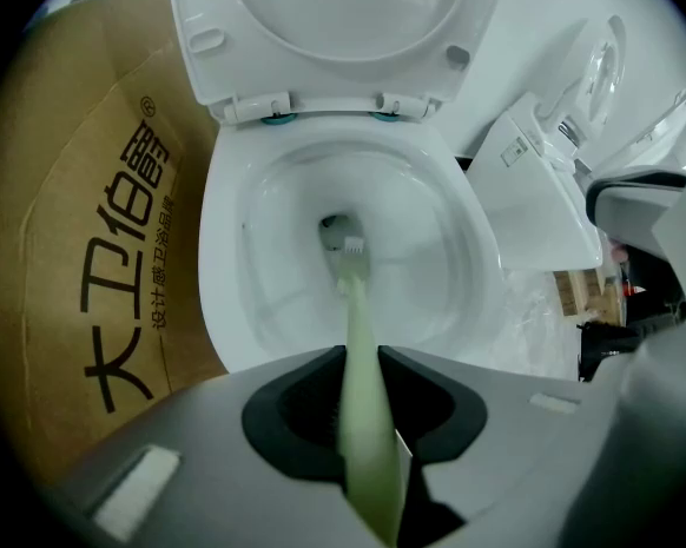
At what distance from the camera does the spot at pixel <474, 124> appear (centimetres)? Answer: About 44.2 cm.
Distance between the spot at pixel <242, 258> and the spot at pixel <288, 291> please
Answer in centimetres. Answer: Approximately 8.5 cm.
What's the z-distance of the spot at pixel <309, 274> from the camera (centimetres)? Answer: Depth: 30.3 cm.
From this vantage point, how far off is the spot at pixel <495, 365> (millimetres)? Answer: It's about 538 mm away.
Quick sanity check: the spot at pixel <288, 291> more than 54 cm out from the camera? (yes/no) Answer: No
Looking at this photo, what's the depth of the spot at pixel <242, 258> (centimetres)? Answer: Roughly 18.3 cm from the viewpoint.
